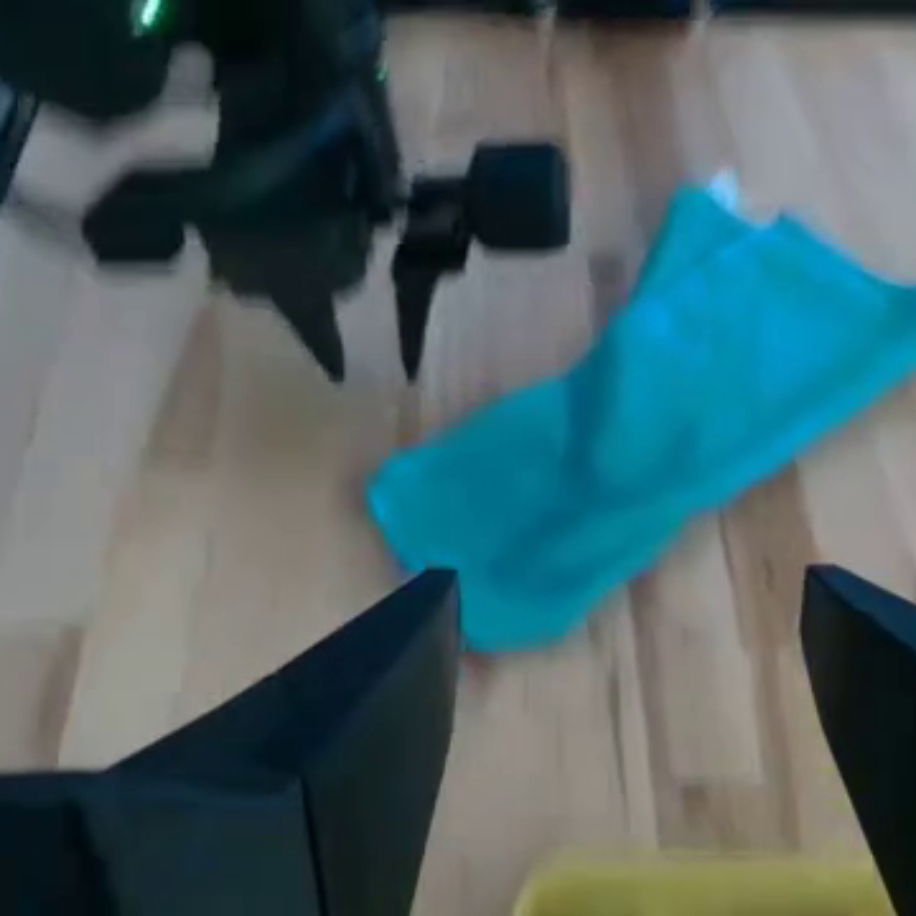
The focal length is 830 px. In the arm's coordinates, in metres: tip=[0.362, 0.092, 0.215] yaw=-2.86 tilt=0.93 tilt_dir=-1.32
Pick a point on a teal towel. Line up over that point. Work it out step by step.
Teal towel: pixel (764, 339)
Going straight down, the gripper lands at: (556, 847)
Offset right in the image ≈ 0.105 m
Offset up in the image ≈ 0.238 m
Image right, in the arm's axes = (cos(yaw), sin(yaw)) = (cos(-2.86), sin(-2.86)) = (-0.961, -0.278)
Image up, in the arm's axes = (-sin(yaw), cos(yaw)) = (0.278, -0.961)
Move = offset right × image right + offset up × image up = 0.105 × (-0.961, -0.278) + 0.238 × (0.278, -0.961) = (-0.035, -0.258) m
Target = tip + move = (0.362, 0.092) + (-0.035, -0.258) = (0.327, -0.166) m
Distance to move = √((-0.035)² + (-0.258)²) = 0.260 m
Lined up already (within 0.02 m)? 0.260 ≥ 0.02, so no
